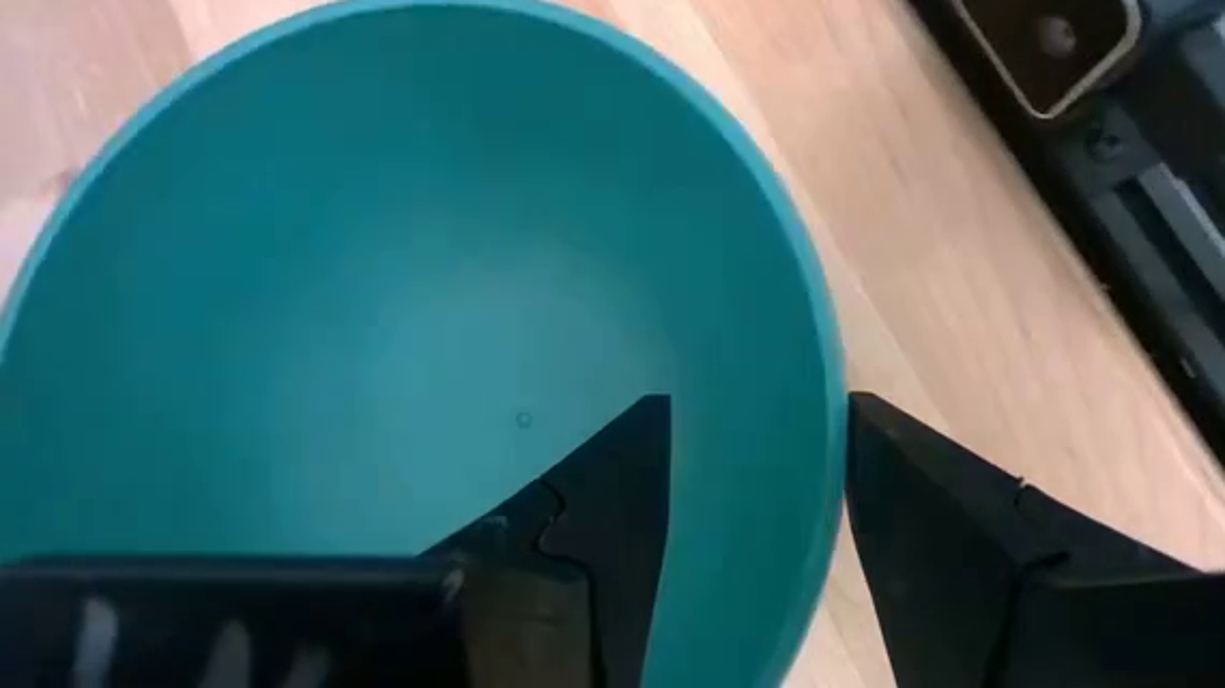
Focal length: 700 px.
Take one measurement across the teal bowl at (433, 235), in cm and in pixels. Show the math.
Physical span ~ 14.4 cm
Edges: (43, 235), (842, 391)
Apparent span = sqrt((842 - 43)**2 + (391 - 235)**2) = 814 px
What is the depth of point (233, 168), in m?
0.14
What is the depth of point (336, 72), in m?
0.13
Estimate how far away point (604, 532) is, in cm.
6.5
